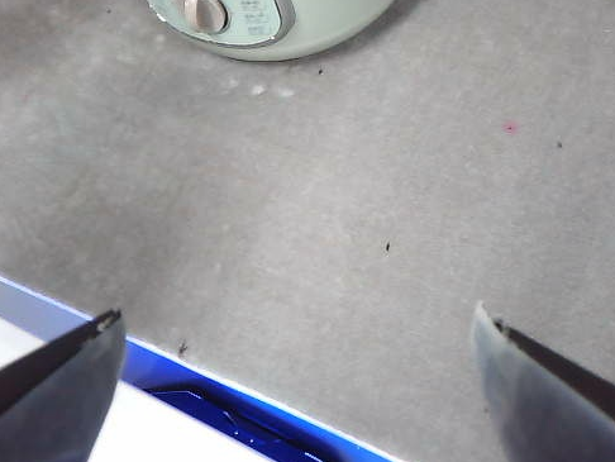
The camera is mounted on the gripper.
Query: What distance is there between the spot at x=36, y=58 and the spot at x=506, y=90 (inches)? Number only.
Result: 16.1
Query: Which is at less depth: the spot at x=36, y=58 or the spot at x=168, y=310?
Result: spot at x=168, y=310
Query: Judging by depth only, is the spot at x=470, y=353 nearer to the viewer than the spot at x=332, y=181? True or false?
Result: True.
